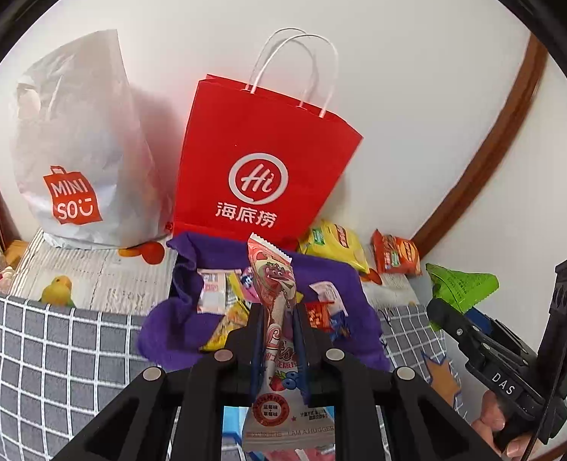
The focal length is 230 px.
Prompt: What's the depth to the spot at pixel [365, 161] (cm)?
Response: approximately 46.3 cm

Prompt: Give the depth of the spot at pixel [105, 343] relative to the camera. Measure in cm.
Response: approximately 19.7 cm

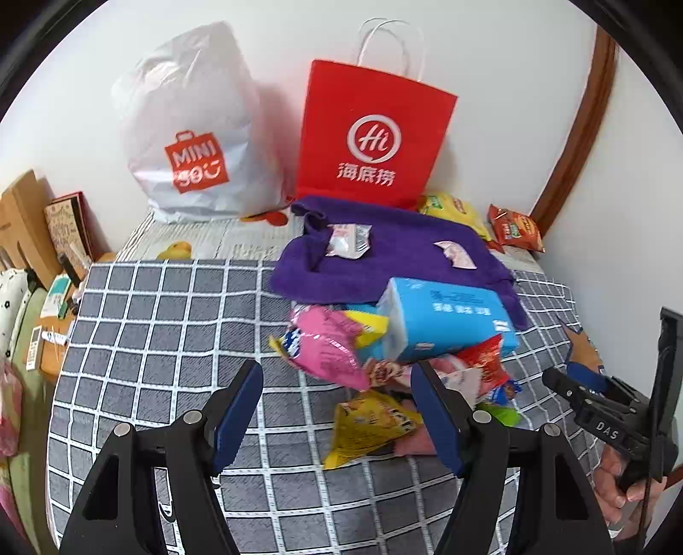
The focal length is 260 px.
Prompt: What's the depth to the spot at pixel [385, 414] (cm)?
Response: approximately 18.5 cm

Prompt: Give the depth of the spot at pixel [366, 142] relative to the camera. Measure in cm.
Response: approximately 36.4 cm

